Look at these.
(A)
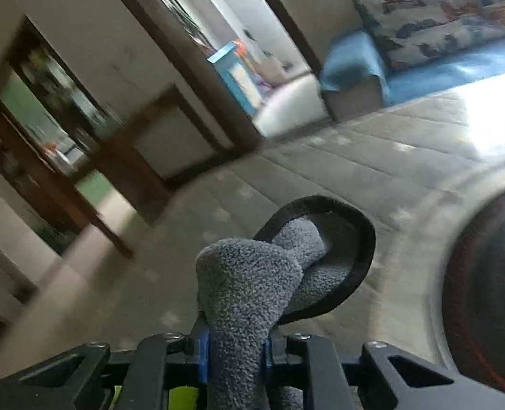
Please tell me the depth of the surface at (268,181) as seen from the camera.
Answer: approx. 51.8 cm
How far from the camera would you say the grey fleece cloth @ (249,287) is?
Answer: approx. 11.8 cm
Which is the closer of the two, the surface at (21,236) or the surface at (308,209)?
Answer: the surface at (308,209)
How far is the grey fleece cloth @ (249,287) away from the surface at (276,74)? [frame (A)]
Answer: approx. 390.3 cm
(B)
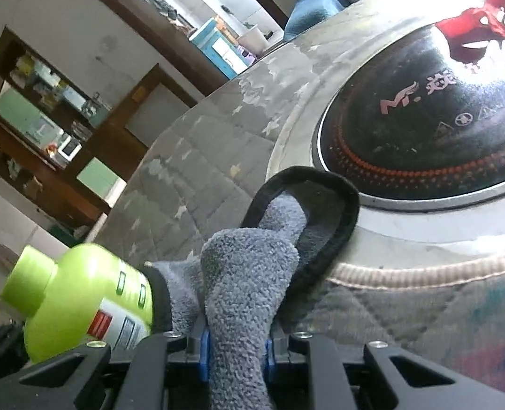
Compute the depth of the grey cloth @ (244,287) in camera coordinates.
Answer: approx. 12.0 cm
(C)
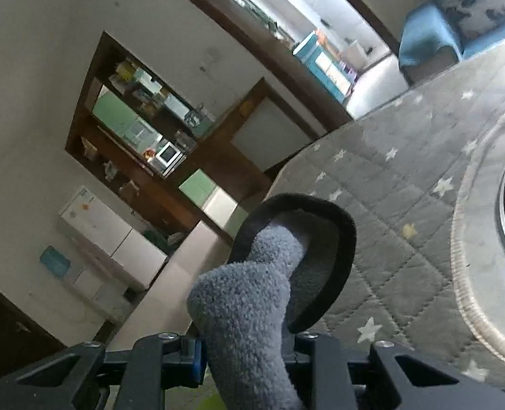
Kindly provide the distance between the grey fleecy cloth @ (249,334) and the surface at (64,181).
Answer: approx. 451.9 cm
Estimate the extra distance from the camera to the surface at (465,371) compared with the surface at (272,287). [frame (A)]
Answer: approx. 4.9 cm
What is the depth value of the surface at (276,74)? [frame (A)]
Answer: approx. 371.2 cm
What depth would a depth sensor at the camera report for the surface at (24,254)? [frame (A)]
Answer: approx. 319.5 cm
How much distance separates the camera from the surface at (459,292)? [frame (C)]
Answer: approx. 20.6 cm
